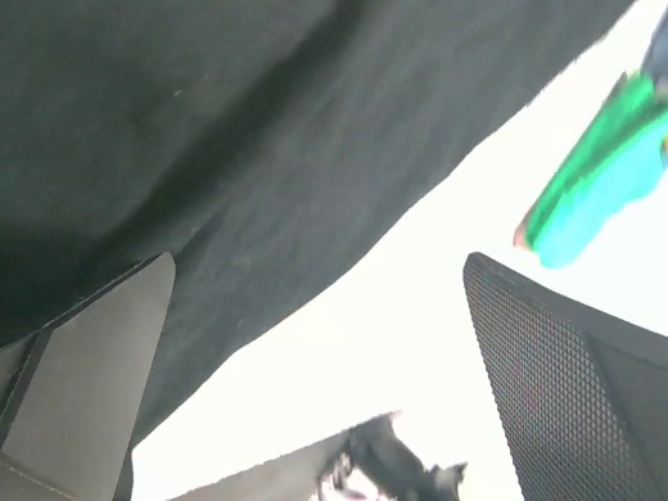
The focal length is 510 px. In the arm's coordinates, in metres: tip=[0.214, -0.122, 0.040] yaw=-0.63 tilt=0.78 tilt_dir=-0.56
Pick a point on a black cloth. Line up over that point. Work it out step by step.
Black cloth: pixel (225, 76)
Spot straight below the gripper: (249, 206)
Error right in the picture: about 0.003 m
Error up in the picture: about 0.045 m
Picture right, in the arm's axes = (cos(yaw), sin(yaw)) = (cos(-0.63), sin(-0.63)) = (0.808, -0.589)
Picture up, in the arm's axes = (-sin(yaw), cos(yaw)) = (0.589, 0.808)
Move = error right * picture right + error up * picture up = 0.003 * (0.808, -0.589) + 0.045 * (0.589, 0.808) = (0.029, 0.035) m
New position = tip + move = (0.214, -0.122) + (0.029, 0.035) = (0.243, -0.087) m
Length of the move = sqrt(0.029^2 + 0.035^2) = 0.045 m
Already lined up (within 0.02 m)? 0.045 >= 0.02, so no
